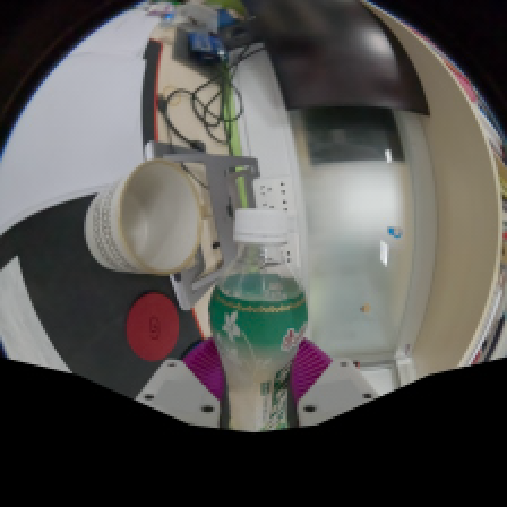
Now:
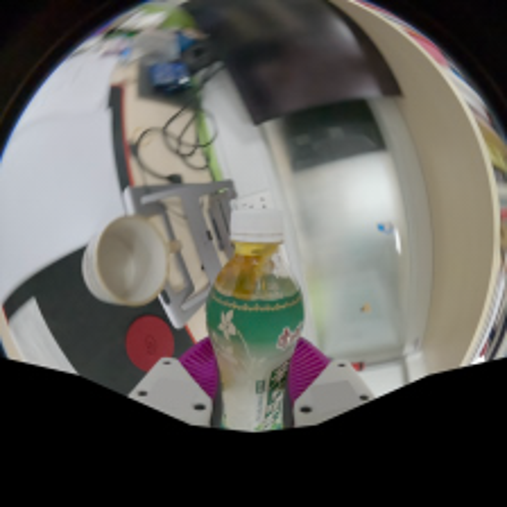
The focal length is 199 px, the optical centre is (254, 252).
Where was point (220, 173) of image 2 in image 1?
[240, 151]
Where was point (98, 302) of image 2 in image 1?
[100, 267]
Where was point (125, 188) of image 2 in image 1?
[148, 142]
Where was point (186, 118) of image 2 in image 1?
[214, 91]
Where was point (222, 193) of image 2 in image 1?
[245, 170]
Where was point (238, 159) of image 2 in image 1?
[262, 140]
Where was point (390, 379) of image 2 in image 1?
[382, 381]
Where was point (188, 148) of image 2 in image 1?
[213, 119]
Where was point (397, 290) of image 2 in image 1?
[397, 293]
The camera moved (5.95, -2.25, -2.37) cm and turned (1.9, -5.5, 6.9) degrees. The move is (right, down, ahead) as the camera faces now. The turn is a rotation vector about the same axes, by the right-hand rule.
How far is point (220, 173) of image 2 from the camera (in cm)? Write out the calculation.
Same point in image 1: (240, 151)
Lens distortion: too large to triangulate
Estimated depth: about 43.0 cm
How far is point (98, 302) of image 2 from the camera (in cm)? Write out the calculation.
Same point in image 1: (100, 267)
Lens distortion: too large to triangulate
Estimated depth: about 17.7 cm
